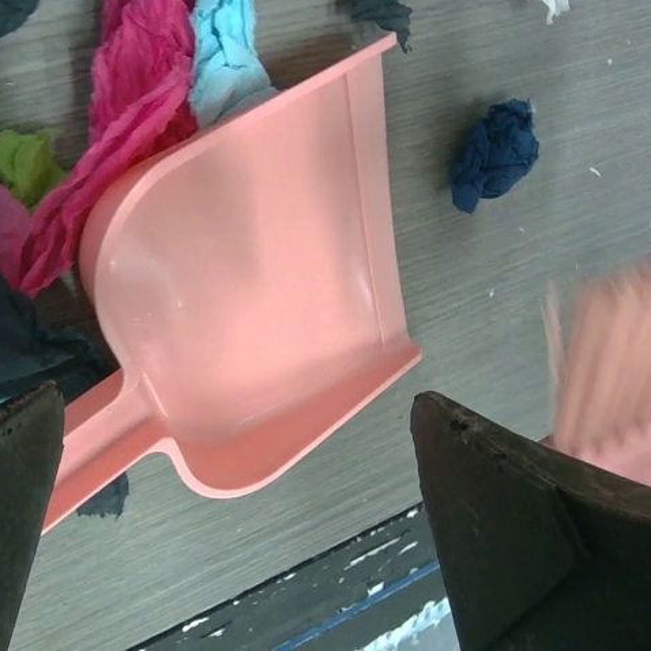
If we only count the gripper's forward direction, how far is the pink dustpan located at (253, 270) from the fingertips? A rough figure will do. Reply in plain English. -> Only counting the approach direction, the pink dustpan located at (253, 270) is forward of the fingertip plane by 3 inches.
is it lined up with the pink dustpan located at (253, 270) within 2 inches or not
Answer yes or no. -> yes
